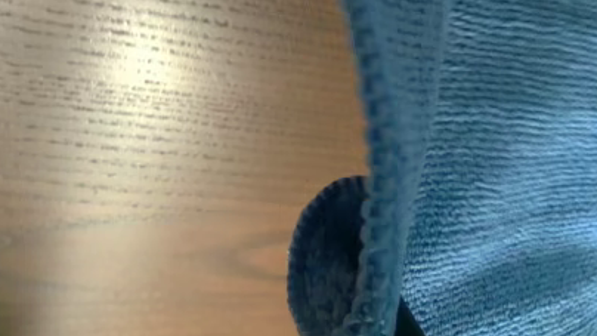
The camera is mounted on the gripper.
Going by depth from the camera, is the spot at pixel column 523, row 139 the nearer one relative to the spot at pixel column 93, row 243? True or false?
True.
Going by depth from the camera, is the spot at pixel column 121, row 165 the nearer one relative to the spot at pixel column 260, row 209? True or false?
True.
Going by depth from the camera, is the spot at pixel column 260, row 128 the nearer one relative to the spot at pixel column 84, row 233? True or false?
True.
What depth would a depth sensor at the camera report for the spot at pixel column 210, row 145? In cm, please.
19.4 cm.
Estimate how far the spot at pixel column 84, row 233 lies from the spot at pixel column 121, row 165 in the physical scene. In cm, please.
4.8 cm.
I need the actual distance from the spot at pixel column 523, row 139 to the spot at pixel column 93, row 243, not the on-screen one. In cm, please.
18.9 cm.
